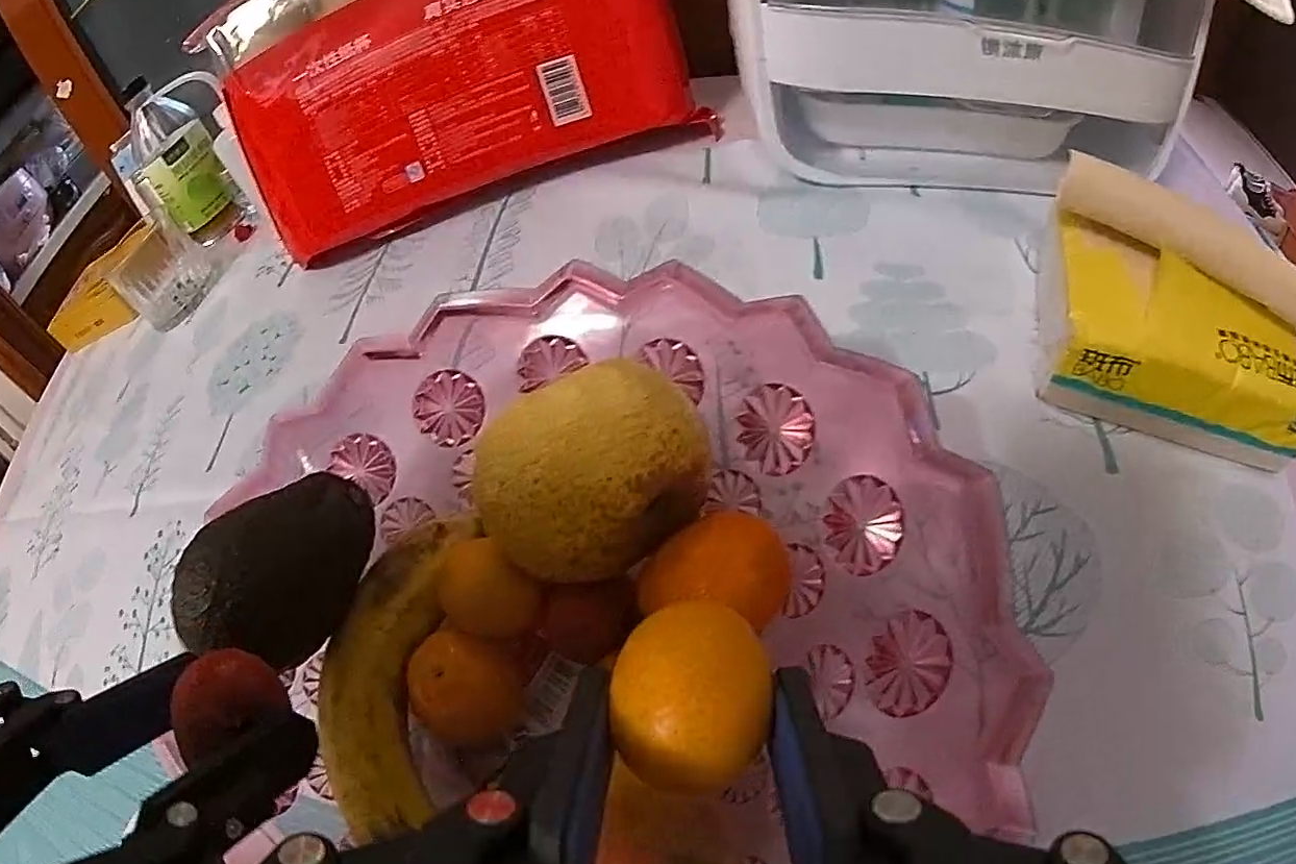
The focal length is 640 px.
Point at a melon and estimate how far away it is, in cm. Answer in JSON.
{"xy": [590, 480], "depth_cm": 16.0}
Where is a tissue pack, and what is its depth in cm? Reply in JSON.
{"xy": [1178, 366], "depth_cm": 18.7}
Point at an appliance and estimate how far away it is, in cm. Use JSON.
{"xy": [970, 11], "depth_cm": 20.1}
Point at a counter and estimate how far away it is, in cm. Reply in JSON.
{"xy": [1157, 637], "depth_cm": 19.0}
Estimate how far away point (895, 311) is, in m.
0.27
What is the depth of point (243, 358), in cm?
34.3
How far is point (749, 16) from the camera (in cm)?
22.8
